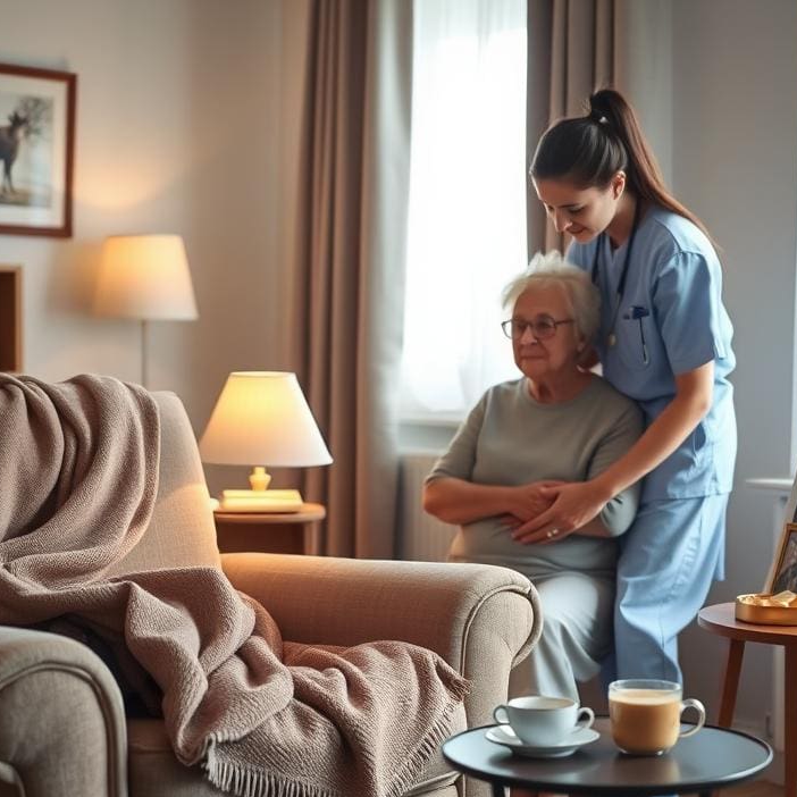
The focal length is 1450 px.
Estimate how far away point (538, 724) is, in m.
1.71
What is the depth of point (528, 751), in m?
1.73
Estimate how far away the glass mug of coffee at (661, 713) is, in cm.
170.7
